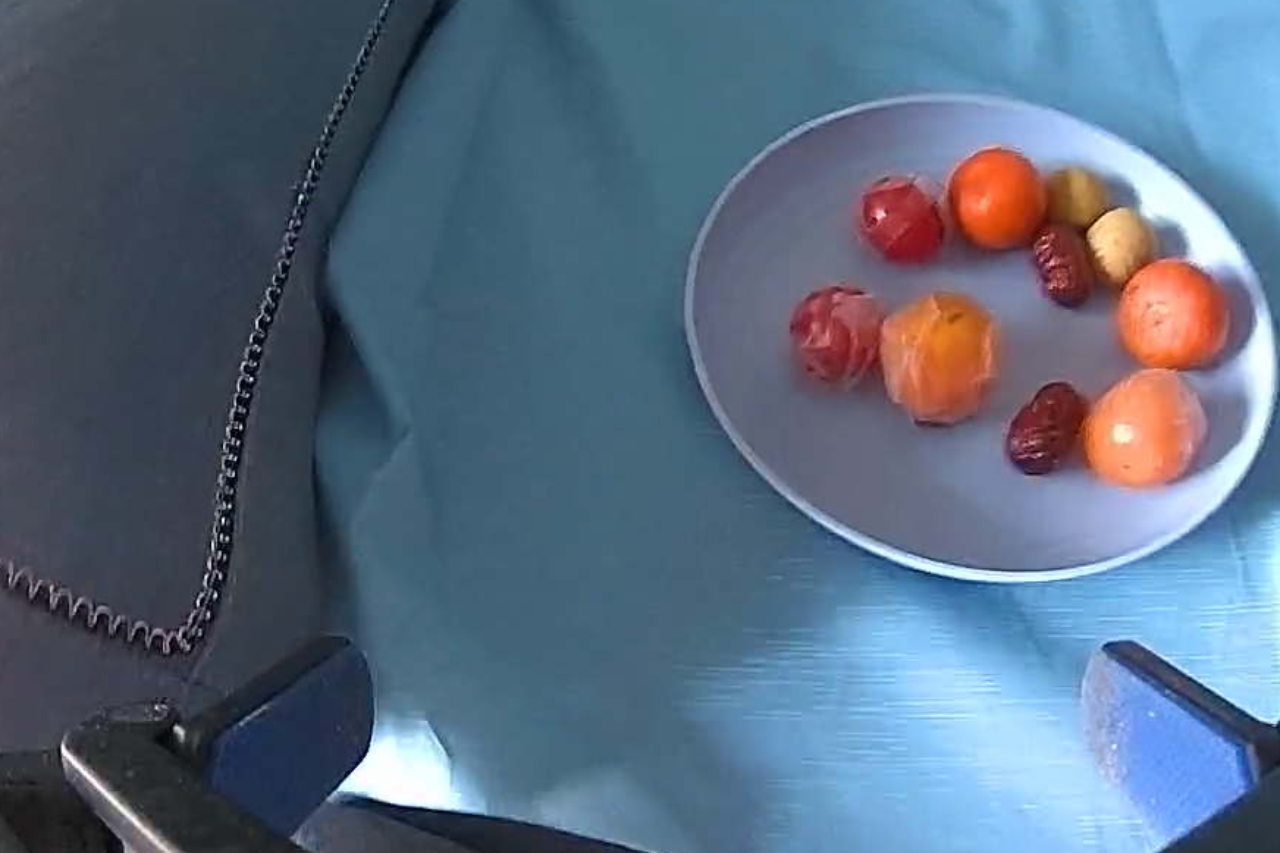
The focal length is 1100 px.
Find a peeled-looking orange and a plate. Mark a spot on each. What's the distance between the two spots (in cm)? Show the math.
Peeled-looking orange: at (1145, 427), depth ~ 31.2 cm
Plate: at (768, 420), depth ~ 33.2 cm
Difference in the image plane ~ 11.3 cm
Depth difference = 33.2 - 31.2 = 2.0 cm
Total distance = sqrt(difference in the image plane**2 + depth difference**2) = sqrt(11.3**2 + 2.0**2) = 11.5 cm
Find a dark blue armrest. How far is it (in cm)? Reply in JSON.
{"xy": [107, 141], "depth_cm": 27.0}
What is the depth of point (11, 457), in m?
0.218
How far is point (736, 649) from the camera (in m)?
0.307
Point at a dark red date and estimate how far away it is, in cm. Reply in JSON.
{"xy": [1062, 266], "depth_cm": 36.2}
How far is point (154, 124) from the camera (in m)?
0.287
